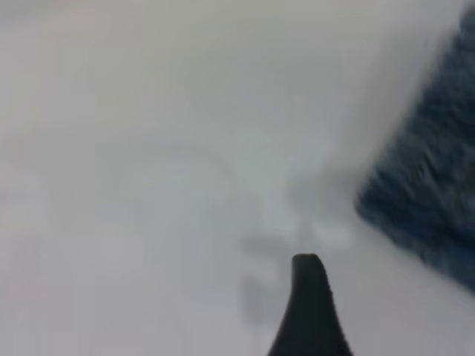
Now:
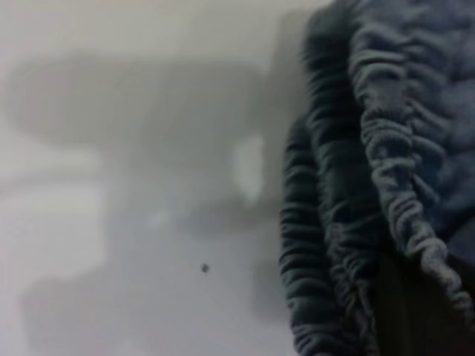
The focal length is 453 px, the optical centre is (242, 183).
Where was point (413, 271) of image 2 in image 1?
on the gripper
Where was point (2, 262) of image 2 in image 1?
[179, 191]
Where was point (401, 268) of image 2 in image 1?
on the gripper
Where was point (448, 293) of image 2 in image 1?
on the gripper
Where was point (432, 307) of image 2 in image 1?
on the gripper
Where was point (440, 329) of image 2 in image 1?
on the gripper
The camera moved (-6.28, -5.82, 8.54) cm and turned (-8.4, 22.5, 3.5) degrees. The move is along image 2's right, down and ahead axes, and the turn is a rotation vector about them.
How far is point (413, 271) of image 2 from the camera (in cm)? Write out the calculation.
In image 1: it moves with the camera, so can't triangulate
Estimated depth ≈ 11.4 cm
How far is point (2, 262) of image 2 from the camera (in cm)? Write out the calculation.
In image 1: (179, 191)
Lens distortion: small
Without the rotation = (179, 191) rotated by (8.4, -22.5, -3.5) degrees = (-27, 130)
Parallax in y = 130 - 262 = -132 px
Pixels from centre = 130 - 183 = -53 px
Depth = (focal length × move down - pixels from centre × move ahead) / parallax = (453 × (-5.82) - (-53) × 8.54) / (-132) = (-2636.46 - (-452.62)) / (-132) = -2183.84 / (-132) = 16.5 cm
